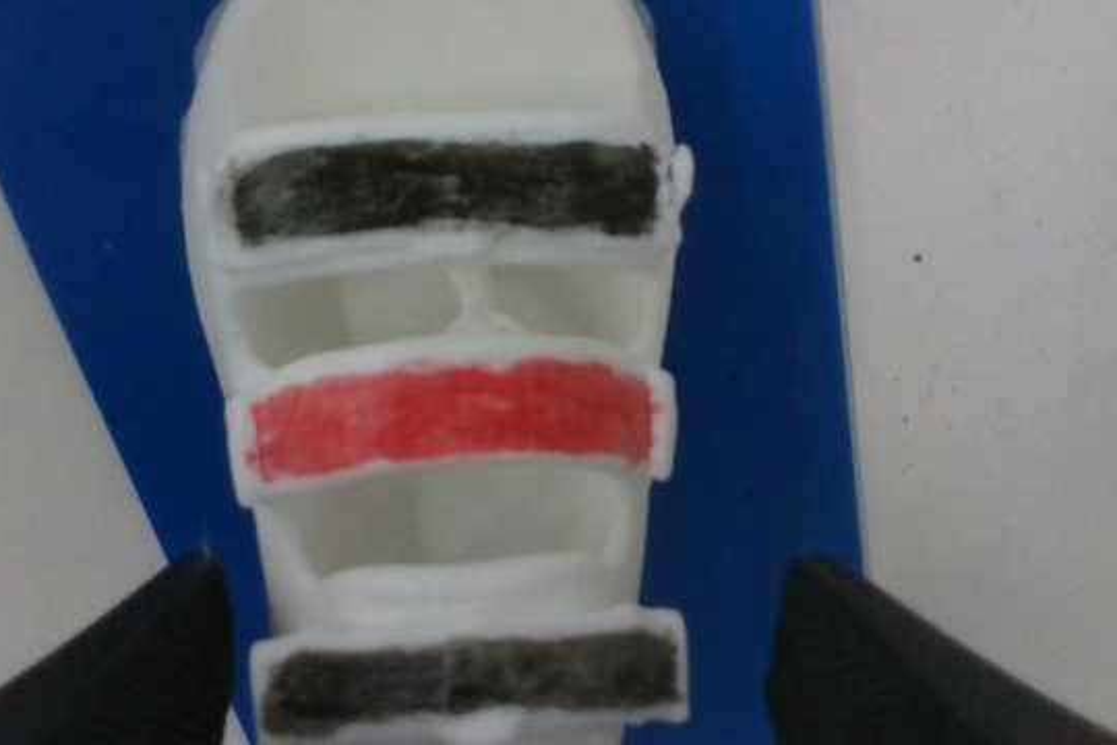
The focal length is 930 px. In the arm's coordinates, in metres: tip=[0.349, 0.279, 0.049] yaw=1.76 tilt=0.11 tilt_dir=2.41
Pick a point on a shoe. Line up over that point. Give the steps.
Shoe: pixel (445, 414)
Where the gripper would land: (479, 507)
Gap right in the image ≈ -0.009 m
Gap up in the image ≈ 0.035 m
Image right, in the arm's axes = (cos(yaw), sin(yaw)) = (cos(1.76), sin(1.76)) = (-0.188, 0.982)
Image up, in the arm's axes = (-sin(yaw), cos(yaw)) = (-0.982, -0.188)
Move = gap right × image right + gap up × image up = -0.009 × (-0.188, 0.982) + 0.035 × (-0.982, -0.188) = (-0.033, -0.015) m
New position = tip + move = (0.349, 0.279) + (-0.033, -0.015) = (0.316, 0.264) m
Distance to move = √((-0.033)² + (-0.015)²) = 0.036 m
Already lined up (within 0.02 m)? 0.036 ≥ 0.02, so no
